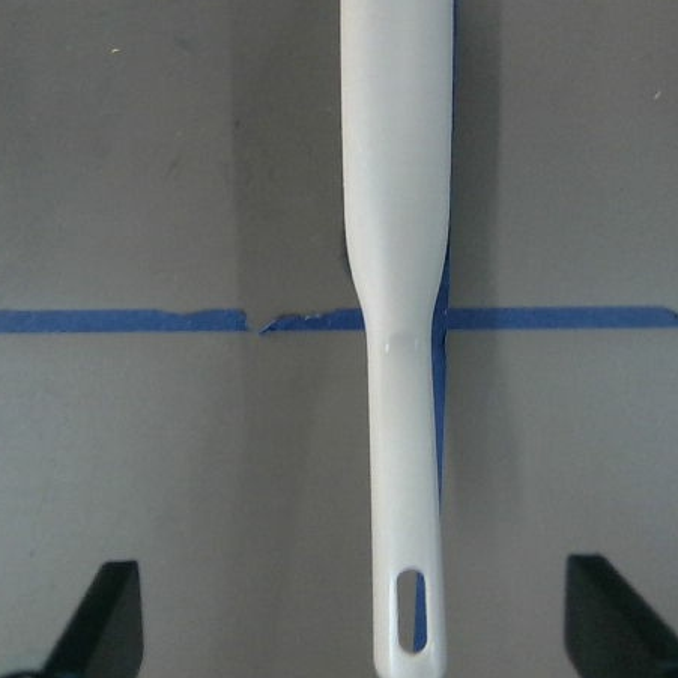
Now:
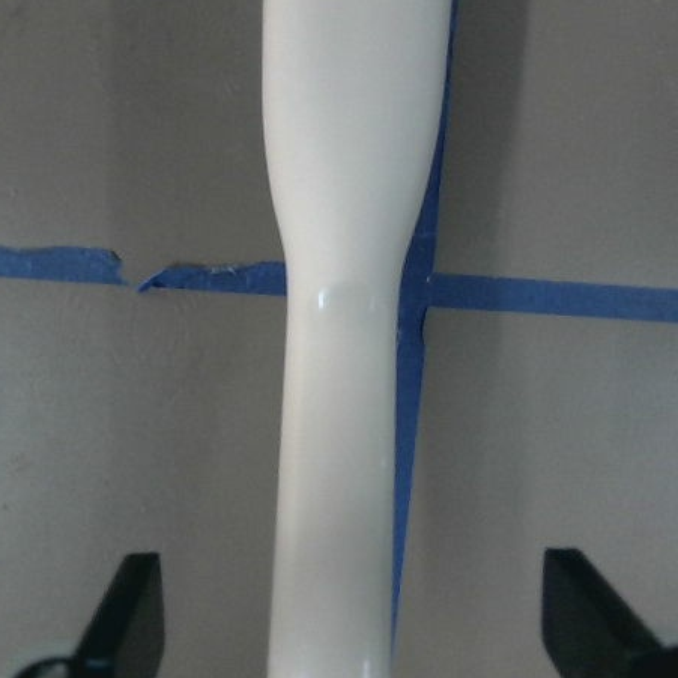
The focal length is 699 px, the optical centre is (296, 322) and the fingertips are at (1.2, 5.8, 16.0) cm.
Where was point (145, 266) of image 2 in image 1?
[263, 318]
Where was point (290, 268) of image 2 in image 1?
[367, 325]
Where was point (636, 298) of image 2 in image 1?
[584, 314]
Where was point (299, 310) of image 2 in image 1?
[373, 354]
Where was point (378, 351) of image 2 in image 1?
[419, 375]
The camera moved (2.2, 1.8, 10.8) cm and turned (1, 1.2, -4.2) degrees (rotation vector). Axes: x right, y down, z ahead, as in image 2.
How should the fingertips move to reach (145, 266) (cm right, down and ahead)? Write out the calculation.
In image 1: (263, 318)
Lens distortion: small
Without the rotation = (263, 318) rotated by (-1, -1.2, 4.2) degrees = (248, 327)
Shift in x = 248 - 145 = 103 px
Pixels from centre = 248 - 296 = -48 px
Depth = (focal length * move right - pixels from centre * move ahead) / shift = (699 * 2.2 - (-48) * 10.8) / 103 = (1537.8 - (-518.4)) / 103 = 2056.2 / 103 = 20.0 cm
Right of the camera = (x - centre x) * depth / focal length = (145 - 296) * 20.0 / 699 = -4.3 cm
Down from the camera = (y - centre y) * depth / focal length = (266 - 322) * 20.0 / 699 = -1.6 cm
From the fingertips = (right, down, depth) - fingertips = (-4.3, -1.6, 20.0) - (1.2, 5.8, 16.0) = (-5.5, -7.4, 4.0) cm
Would the fingertips close on that exact spot? no
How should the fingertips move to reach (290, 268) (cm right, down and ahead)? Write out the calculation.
In image 1: (367, 325)
Lens distortion: small
Without the rotation = (367, 325) rotated by (-1, -1.2, 4.2) degrees = (351, 342)
Shift in y = 342 - 268 = 74 px
Pixels from centre = 342 - 322 = 20 px
Depth = (focal length * move down - pixels from centre * move ahead) / shift = (699 * 1.8 - 20 * 10.8) / 74 = (1258.2 - 216) / 74 = 1042.2 / 74 = 14.1 cm
Right of the camera = (x - centre x) * depth / focal length = (290 - 296) * 14.1 / 699 = -0.1 cm
Down from the camera = (y - centre y) * depth / focal length = (268 - 322) * 14.1 / 699 = -1.1 cm
From the fingertips = (right, down, depth) - fingertips = (-0.1, -1.1, 14.1) - (1.2, 5.8, 16.0) = (-1.3, -6.9, -1.9) cm
Would the fingertips close on that exact spot? no
